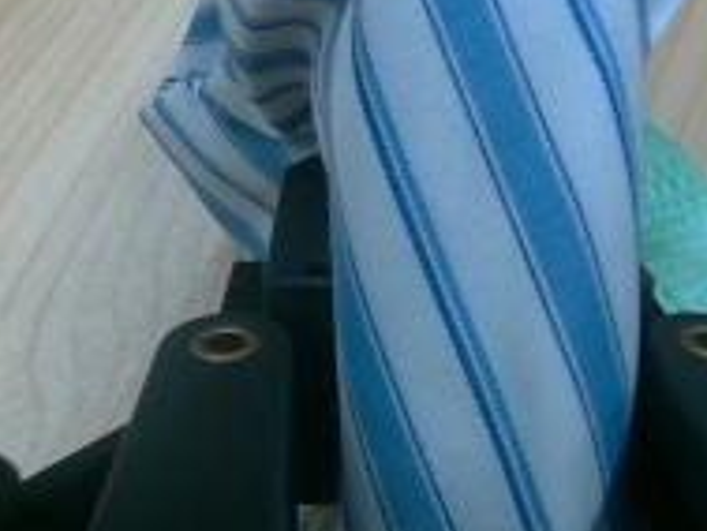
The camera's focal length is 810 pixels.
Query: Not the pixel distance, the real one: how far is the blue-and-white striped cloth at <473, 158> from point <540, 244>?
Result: approx. 0.01 m
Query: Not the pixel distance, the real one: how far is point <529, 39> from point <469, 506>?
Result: approx. 0.04 m
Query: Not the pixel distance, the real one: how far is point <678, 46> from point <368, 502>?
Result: approx. 0.13 m
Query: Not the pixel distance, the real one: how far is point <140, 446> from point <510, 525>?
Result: approx. 0.03 m
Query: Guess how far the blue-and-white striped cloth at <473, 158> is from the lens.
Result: approx. 0.07 m
